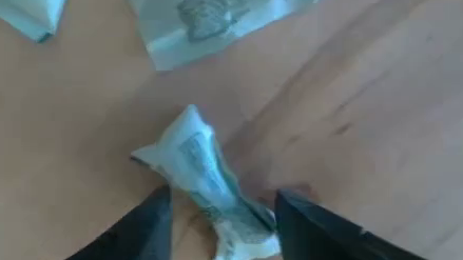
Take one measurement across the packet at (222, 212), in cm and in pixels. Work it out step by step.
Physical span: about 5.2 cm
Edge pixels: (165, 131), (256, 259)
Span in the image = sqrt((256 - 165)^2 + (259 - 131)^2) = 157 px
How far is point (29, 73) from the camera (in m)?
0.10
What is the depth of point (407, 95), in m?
0.11
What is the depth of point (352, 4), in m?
0.10
